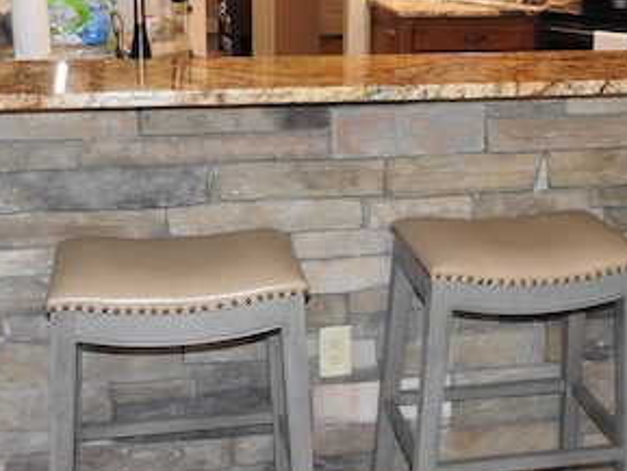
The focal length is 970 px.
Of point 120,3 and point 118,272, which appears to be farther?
point 120,3

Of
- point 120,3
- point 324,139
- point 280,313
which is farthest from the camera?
point 120,3

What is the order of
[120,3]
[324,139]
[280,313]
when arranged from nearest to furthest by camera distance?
[280,313], [324,139], [120,3]

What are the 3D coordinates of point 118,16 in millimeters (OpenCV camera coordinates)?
(-516, -582, 2551)

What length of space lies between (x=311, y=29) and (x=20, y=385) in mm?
5341

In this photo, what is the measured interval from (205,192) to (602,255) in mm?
809

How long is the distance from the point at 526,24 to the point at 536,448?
2634 millimetres

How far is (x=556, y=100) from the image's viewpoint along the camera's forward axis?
2095 mm

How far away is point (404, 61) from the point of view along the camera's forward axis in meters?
2.11

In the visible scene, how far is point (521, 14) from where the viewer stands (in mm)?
4444

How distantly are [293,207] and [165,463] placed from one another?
2.08ft

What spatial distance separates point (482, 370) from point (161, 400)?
73 cm

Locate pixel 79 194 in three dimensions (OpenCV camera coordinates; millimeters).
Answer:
(-471, -86, 1977)

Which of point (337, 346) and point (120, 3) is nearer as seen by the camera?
point (337, 346)

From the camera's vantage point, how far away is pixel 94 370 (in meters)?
2.11

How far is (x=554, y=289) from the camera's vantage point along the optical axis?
180 centimetres

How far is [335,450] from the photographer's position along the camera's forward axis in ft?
7.37

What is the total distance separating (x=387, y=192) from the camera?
209 cm

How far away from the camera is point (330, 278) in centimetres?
213

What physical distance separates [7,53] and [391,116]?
1.35 meters

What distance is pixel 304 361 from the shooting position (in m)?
1.73

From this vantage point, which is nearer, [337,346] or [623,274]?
[623,274]

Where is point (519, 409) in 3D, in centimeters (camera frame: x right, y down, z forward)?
(49, 41, 232)
